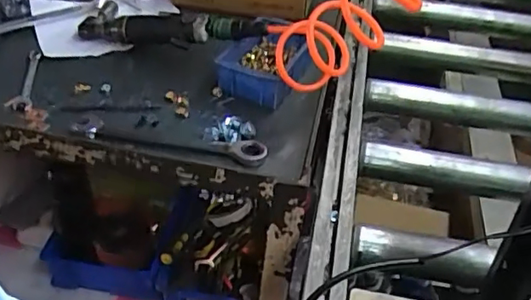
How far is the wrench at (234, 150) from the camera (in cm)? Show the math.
Opposite edges: (75, 121), (266, 156)
True span across the view ~ 23.1 cm
Span in the image = sqrt((266 - 75)**2 + (156 - 121)**2) = 194 px
Focal length ~ 570 px
Depth = focal length * true span / span in the image = 570 * 23.1 / 194 = 67.9 cm
